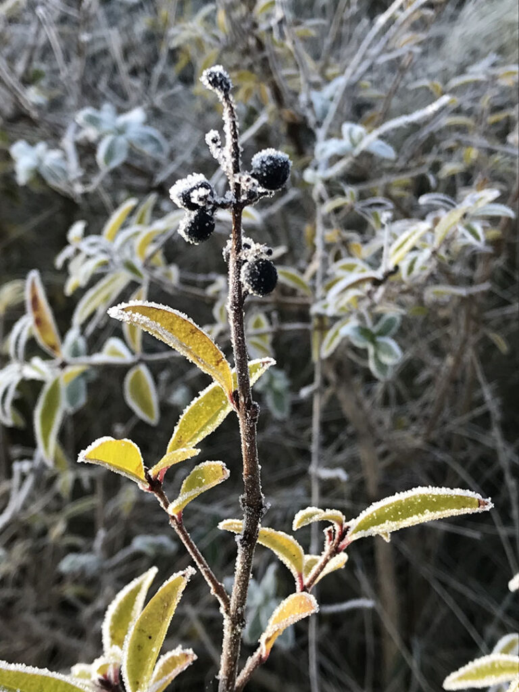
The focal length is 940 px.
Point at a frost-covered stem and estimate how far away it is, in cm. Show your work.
Position in the image: (315, 441)
Opposite edges: (311, 690), (318, 185)
Apparent span = sqrt((318 - 311)^2 + (690 - 185)^2) = 505 px
Physical span: about 16.7 cm
Depth = focal length * physical span / apparent span = 940 * 16.7 / 505 = 31.1 cm
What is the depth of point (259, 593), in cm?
31.6
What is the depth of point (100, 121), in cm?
36.4
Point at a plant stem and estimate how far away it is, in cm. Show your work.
Position in the image: (192, 550)
Opposite edges: (152, 481), (228, 611)
Apparent span = sqrt((228 - 152)^2 + (611 - 481)^2) = 151 px
Physical span: about 2.8 cm
Depth = focal length * physical span / apparent span = 940 * 2.8 / 151 = 17.4 cm
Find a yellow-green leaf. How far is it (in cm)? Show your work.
Position in the image: (414, 509)
Opposite edges: (349, 524), (489, 499)
Apparent span = sqrt((489 - 349)^2 + (524 - 499)^2) = 142 px
Physical span: about 2.7 cm
Depth = focal length * physical span / apparent span = 940 * 2.7 / 142 = 17.9 cm
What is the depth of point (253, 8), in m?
0.368
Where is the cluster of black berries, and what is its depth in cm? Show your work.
Position in the image: (251, 194)
Opposite edges: (213, 67), (249, 291)
Apparent span = sqrt((249 - 213)^2 + (291 - 67)^2) = 227 px
Physical span: about 3.7 cm
Depth = focal length * physical span / apparent span = 940 * 3.7 / 227 = 15.3 cm
